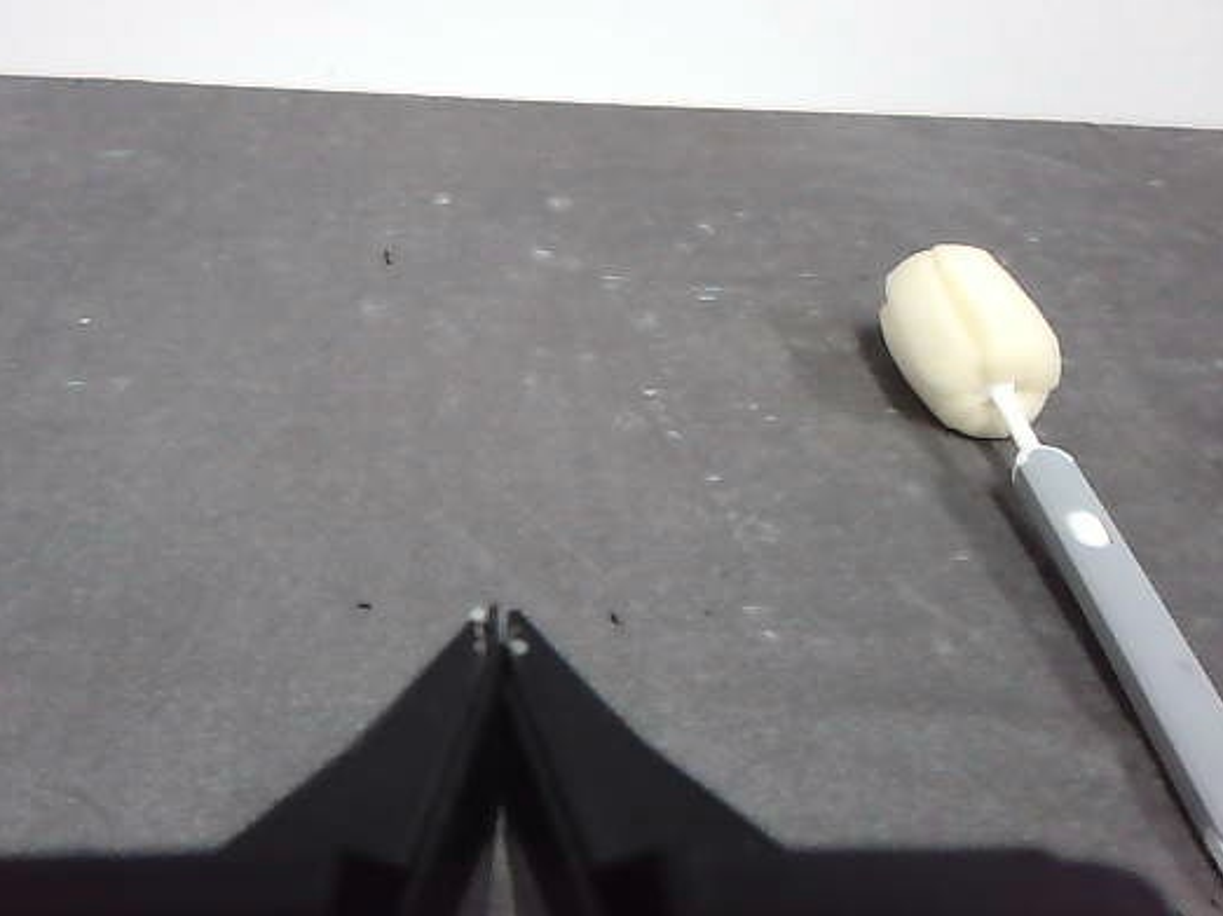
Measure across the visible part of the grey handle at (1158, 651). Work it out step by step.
Physical size: about 2.0 cm
Edges: (1116, 674), (1183, 638)
Size in the image = sqrt((1183 - 1116)^2 + (674 - 638)^2) = 76 px
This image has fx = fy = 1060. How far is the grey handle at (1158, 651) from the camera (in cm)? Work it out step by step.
Depth = focal length * physical size / size in the image = 1060 * 2.0 / 76 = 27.9 cm
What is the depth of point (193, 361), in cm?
41.1
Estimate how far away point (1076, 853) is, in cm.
25.0
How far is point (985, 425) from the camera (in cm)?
39.6
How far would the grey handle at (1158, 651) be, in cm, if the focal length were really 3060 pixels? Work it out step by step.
Depth = focal length * physical size / size in the image = 3060 * 2.0 / 76 = 80.5 cm
